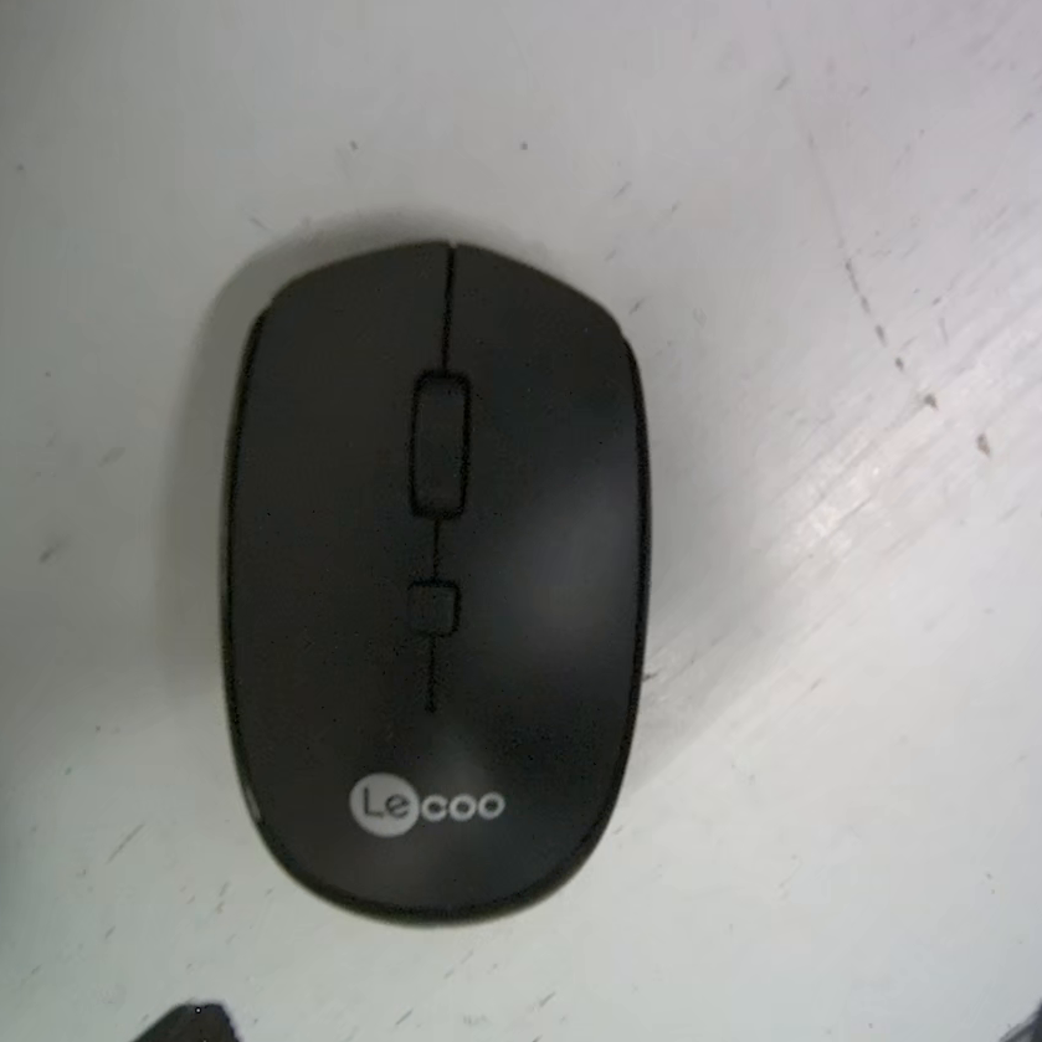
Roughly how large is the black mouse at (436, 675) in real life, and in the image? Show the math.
Real size: about 8.7 cm
Endpoints: (436, 244), (436, 918)
Size in the image = 918 - 244 = 674 px
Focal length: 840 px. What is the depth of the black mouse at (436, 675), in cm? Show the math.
Depth = focal length * real size / size in the image = 840 * 8.7 / 674 = 10.8 cm
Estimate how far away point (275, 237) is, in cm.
11.7
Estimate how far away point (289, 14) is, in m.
0.109
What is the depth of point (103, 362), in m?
0.120
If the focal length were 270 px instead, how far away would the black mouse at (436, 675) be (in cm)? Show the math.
Depth = focal length * real size / size in the image = 270 * 8.7 / 674 = 3.5 cm
